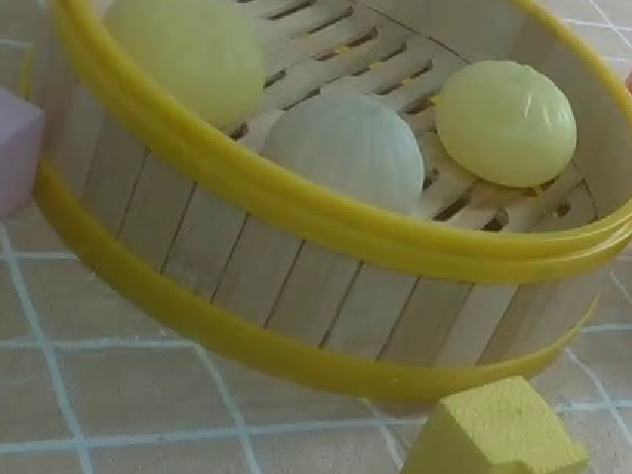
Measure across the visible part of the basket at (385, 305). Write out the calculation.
Physical size: about 19.5 cm
Opposite edges: (50, 8), (600, 284)
Size in pixels = sqrt((600 - 50)^2 + (284 - 8)^2) = 615 px
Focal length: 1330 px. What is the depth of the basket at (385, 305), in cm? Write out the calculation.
Depth = focal length * physical size / size in pixels = 1330 * 19.5 / 615 = 42.2 cm
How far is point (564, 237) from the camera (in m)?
0.42
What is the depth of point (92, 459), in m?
0.35
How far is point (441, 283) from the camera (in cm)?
39.5
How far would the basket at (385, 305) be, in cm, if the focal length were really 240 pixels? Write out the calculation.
Depth = focal length * physical size / size in pixels = 240 * 19.5 / 615 = 7.6 cm
